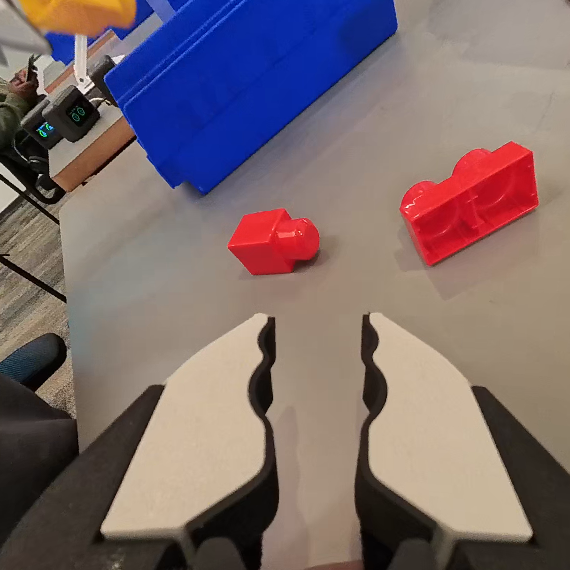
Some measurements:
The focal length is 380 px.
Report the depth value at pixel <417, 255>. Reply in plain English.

Estimated at 22.2 cm.

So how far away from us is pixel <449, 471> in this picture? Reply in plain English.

About 6.4 cm from the camera.

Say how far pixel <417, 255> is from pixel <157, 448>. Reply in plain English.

About 18.8 cm apart.

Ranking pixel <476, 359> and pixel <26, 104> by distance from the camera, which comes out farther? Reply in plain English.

That's pixel <26, 104>.

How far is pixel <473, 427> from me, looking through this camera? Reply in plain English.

Around 7.4 cm.

